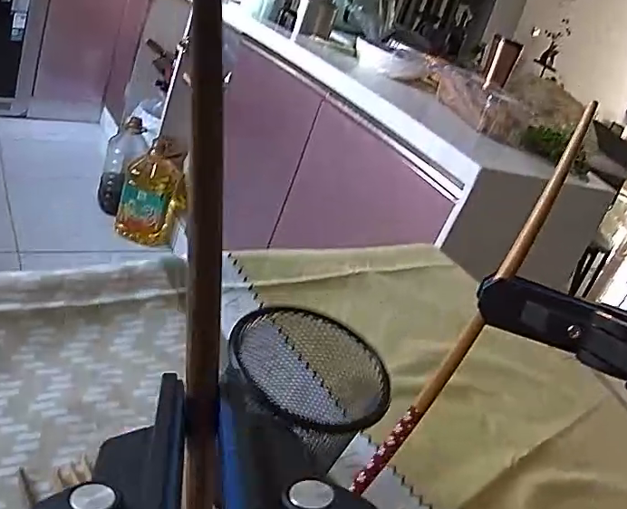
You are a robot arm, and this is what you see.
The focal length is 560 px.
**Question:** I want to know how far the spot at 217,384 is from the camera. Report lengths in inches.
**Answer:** 4.4 in

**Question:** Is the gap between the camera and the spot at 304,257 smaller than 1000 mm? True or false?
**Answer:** true

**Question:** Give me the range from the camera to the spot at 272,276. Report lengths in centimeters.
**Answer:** 48.1 cm

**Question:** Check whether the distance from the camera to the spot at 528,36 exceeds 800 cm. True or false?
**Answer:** false

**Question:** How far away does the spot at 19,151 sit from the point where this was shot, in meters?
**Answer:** 1.930 m

